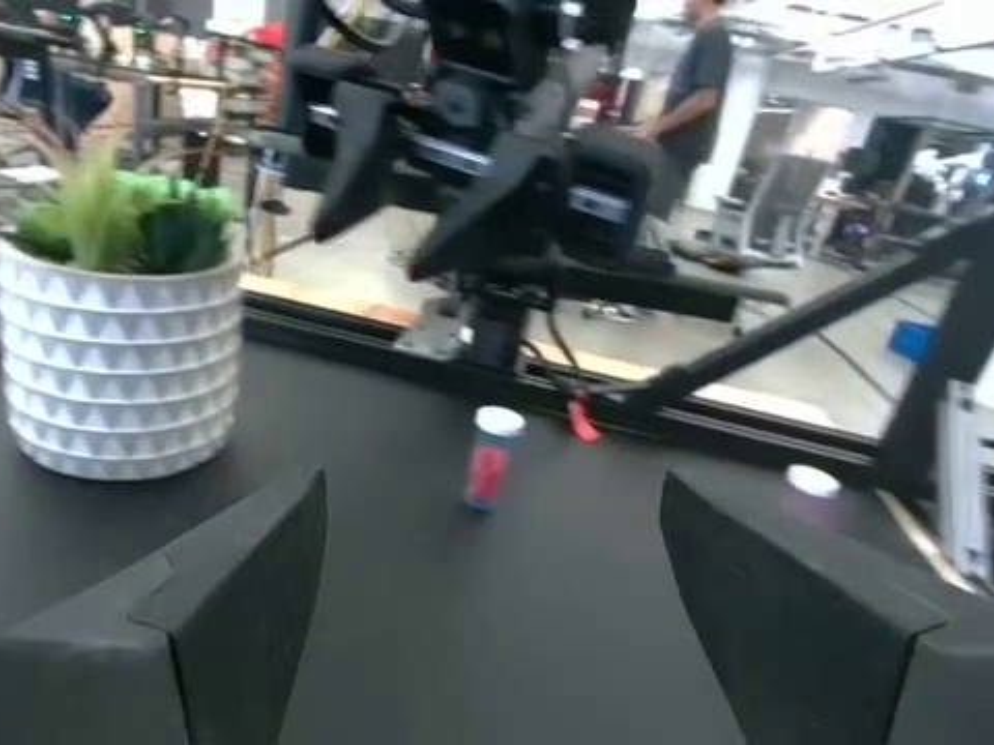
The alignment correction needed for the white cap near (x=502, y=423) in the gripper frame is 2.9 centimeters right and 11.1 centimeters down.
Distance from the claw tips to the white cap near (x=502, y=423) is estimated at 30.3 centimeters.
